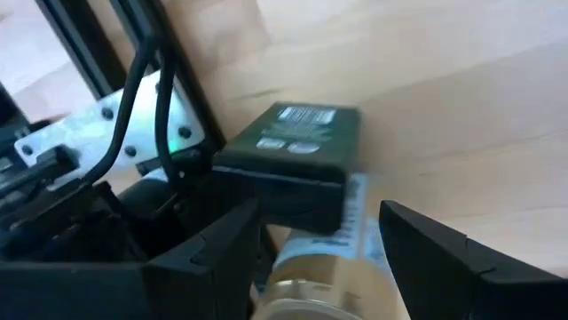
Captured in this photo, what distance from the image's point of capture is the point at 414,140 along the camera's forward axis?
0.583 feet

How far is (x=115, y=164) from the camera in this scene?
0.735 feet

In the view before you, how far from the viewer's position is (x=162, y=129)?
177mm

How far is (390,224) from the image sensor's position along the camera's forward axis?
95 millimetres

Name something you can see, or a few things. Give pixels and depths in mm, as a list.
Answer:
- tan cylinder [310,289]: 101 mm
- dark block [293,160]: 114 mm

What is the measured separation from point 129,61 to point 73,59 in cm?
3.6

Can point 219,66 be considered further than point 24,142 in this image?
No

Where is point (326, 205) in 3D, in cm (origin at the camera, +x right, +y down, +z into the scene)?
(1.6, 1.7, 11.3)

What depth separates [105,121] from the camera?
20.7cm

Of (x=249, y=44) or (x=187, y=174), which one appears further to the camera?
(x=187, y=174)

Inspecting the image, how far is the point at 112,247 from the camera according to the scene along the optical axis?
0.114 meters

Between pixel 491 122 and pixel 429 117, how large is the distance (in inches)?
1.27

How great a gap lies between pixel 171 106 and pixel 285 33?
8.6cm

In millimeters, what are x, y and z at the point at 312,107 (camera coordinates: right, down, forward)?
(16, -35, 180)

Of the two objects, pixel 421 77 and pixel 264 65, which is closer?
pixel 421 77

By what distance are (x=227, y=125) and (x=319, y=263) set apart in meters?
0.133

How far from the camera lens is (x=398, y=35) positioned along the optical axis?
15.5cm

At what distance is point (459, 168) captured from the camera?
0.582 ft
